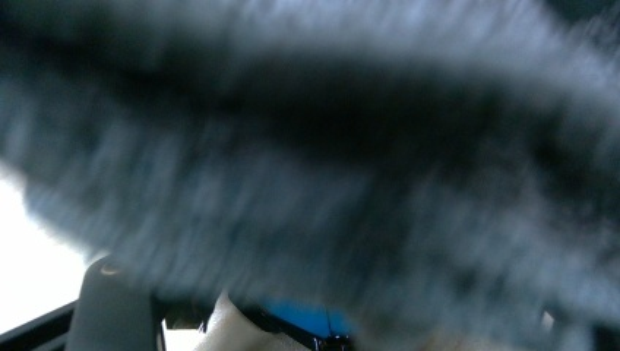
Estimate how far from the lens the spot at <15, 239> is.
106 millimeters
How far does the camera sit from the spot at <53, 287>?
99 millimeters
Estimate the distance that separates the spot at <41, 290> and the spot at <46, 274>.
5 millimeters
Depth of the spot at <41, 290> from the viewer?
99 millimeters
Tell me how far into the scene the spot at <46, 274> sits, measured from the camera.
101 millimeters
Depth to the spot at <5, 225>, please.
108 millimeters
